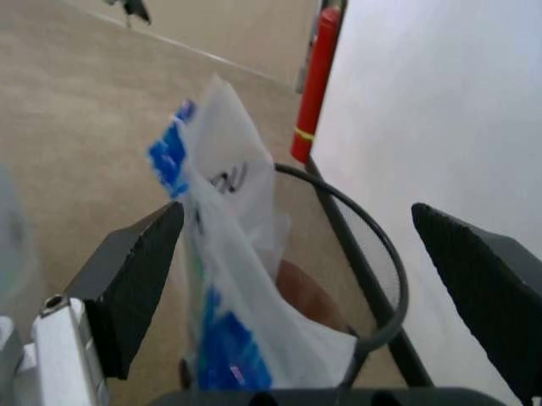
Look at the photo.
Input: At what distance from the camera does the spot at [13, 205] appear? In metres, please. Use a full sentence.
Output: The estimated depth of the spot at [13, 205] from the camera is 0.323 metres.
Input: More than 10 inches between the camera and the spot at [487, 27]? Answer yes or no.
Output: Yes
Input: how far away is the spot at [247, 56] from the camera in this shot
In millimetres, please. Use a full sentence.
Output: From the lens, the spot at [247, 56] is about 2101 millimetres away.
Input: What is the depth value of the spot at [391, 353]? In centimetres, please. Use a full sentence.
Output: The spot at [391, 353] has a depth from the camera of 56.1 centimetres.
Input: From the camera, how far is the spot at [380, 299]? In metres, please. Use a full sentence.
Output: In this image, the depth of the spot at [380, 299] is roughly 0.620 metres.
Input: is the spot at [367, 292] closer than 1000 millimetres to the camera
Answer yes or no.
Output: Yes
